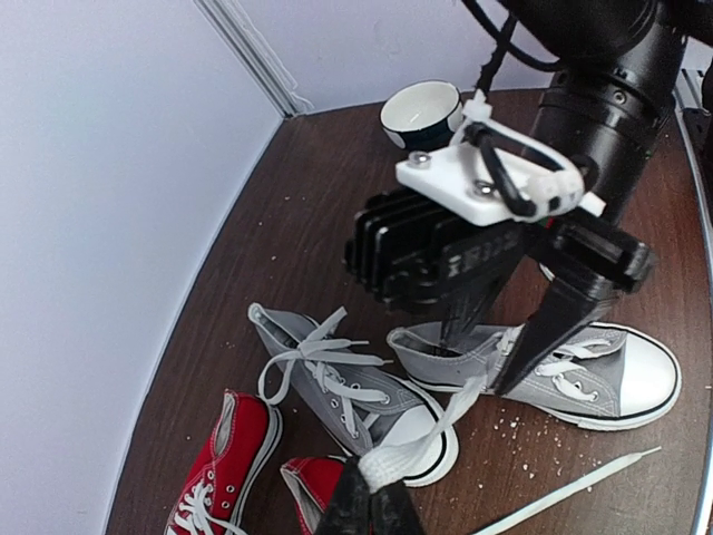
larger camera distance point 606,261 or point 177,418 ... point 177,418
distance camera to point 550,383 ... 256 millimetres
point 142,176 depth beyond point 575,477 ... 260 millimetres
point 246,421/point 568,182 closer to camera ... point 568,182
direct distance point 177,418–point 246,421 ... 192 millimetres
